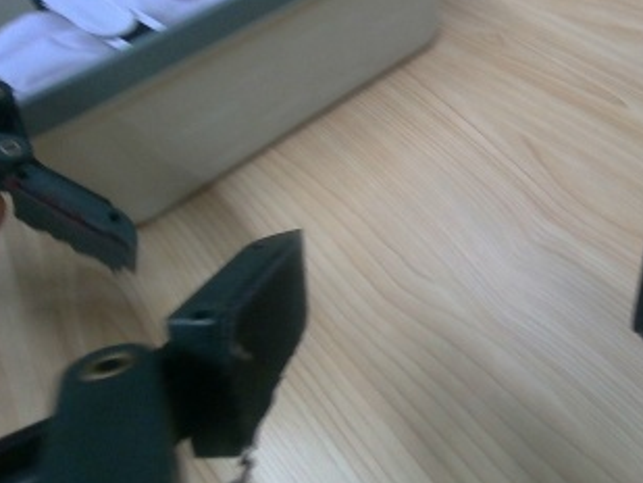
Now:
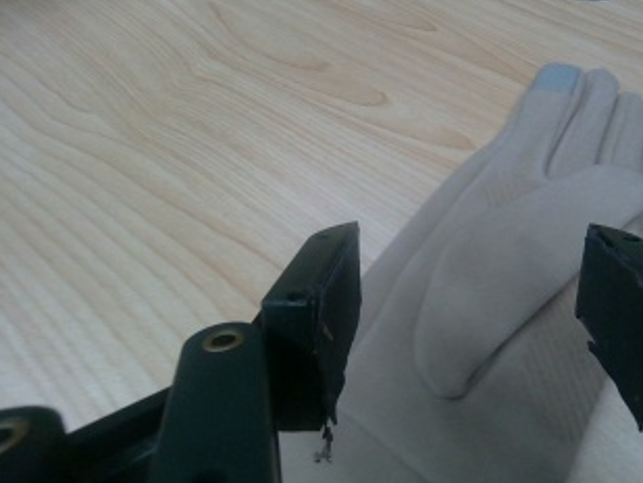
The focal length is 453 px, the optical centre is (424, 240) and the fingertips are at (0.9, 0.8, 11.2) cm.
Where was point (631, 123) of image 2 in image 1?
out of view
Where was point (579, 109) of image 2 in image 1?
out of view
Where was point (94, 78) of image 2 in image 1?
[428, 234]
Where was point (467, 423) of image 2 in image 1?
out of view
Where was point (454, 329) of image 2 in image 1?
out of view
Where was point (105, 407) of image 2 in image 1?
out of view
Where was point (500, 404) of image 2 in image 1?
out of view
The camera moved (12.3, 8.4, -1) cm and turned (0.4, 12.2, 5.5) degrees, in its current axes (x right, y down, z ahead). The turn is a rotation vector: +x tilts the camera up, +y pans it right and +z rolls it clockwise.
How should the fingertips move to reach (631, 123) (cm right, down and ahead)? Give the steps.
In image 1: out of view, so can't triangulate
Estimated depth ≈ 19.4 cm
Right of the camera = (x - centre x) * depth / focal length = (631 - 424) * 19.4 / 453 = 8.9 cm
Down from the camera = (y - centre y) * depth / focal length = (123 - 240) * 19.4 / 453 = -5.0 cm
Offset = (right, down, depth) - fingertips = (8.9, -5.0, 19.4) - (0.9, 0.8, 11.2) = (8.0, -5.8, 8.2) cm
Would the fingertips close on that exact spot? no
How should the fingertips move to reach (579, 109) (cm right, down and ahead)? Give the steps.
In image 1: out of view, so can't triangulate
Estimated depth ≈ 20.0 cm
Right of the camera = (x - centre x) * depth / focal length = (579 - 424) * 20.0 / 453 = 6.8 cm
Down from the camera = (y - centre y) * depth / focal length = (109 - 240) * 20.0 / 453 = -5.8 cm
Offset = (right, down, depth) - fingertips = (6.8, -5.8, 20.0) - (0.9, 0.8, 11.2) = (5.9, -6.6, 8.8) cm
Would the fingertips close on that exact spot? no
